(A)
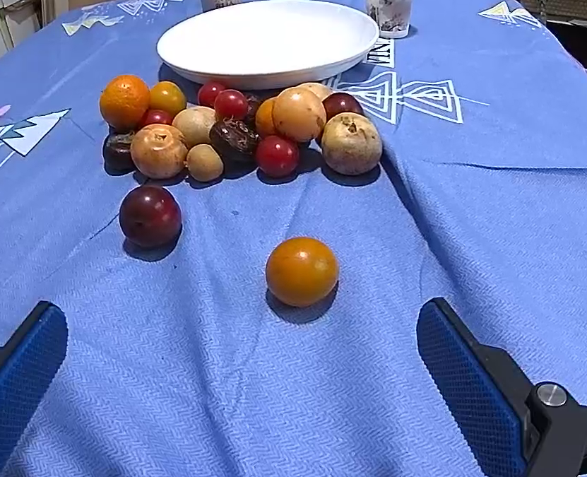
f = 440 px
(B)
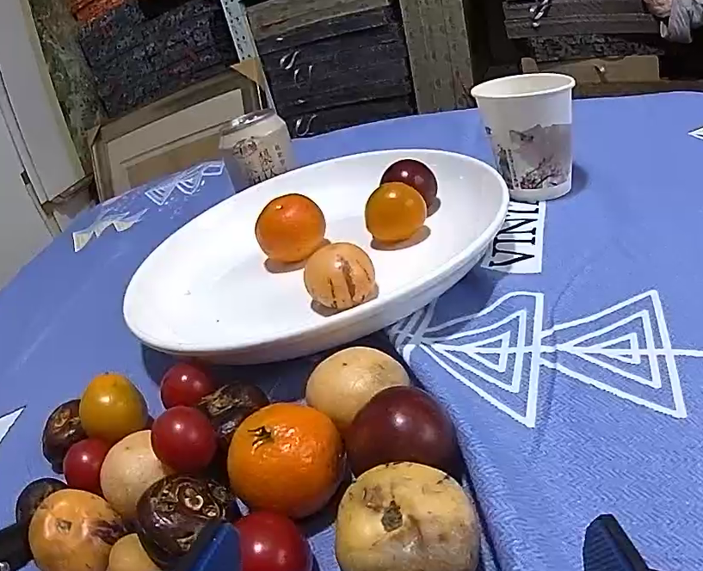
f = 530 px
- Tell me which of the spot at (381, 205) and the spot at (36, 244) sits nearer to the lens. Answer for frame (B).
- The spot at (381, 205)
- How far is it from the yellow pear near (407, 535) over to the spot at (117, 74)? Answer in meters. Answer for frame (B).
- About 1.831 metres
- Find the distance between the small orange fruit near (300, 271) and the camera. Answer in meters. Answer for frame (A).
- About 0.233 metres
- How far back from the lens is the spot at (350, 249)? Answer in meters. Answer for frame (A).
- About 0.272 metres
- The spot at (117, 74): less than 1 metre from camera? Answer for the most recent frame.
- Nope
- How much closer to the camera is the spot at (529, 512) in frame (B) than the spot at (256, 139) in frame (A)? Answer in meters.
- 0.183 metres
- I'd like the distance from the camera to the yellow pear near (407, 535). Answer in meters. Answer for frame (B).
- About 0.133 metres
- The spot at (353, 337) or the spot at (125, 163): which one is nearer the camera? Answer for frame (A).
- The spot at (353, 337)
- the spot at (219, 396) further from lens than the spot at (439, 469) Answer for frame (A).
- Yep
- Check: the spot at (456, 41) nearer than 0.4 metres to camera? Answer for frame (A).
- Nope
